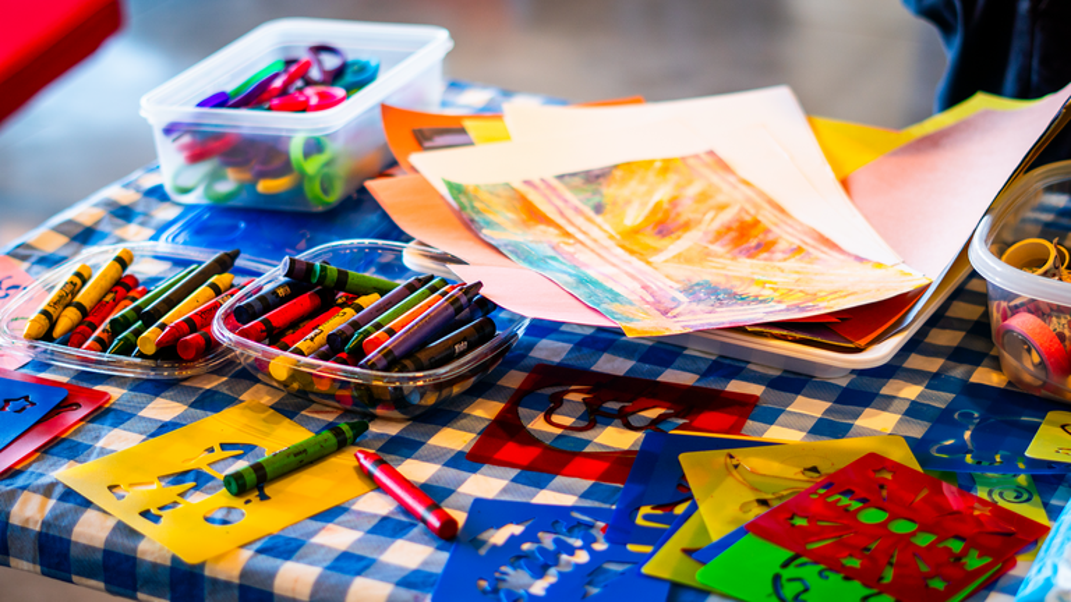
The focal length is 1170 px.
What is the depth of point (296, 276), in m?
0.675
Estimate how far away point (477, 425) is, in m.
0.635
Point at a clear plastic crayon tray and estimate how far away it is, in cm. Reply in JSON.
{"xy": [357, 379], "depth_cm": 61.5}
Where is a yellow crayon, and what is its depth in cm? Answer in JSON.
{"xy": [317, 339], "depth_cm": 64.7}
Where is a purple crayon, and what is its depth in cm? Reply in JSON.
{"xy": [421, 329], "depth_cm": 63.7}
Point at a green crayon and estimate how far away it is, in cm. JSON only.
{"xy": [293, 457], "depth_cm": 59.7}
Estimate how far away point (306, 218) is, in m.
0.866
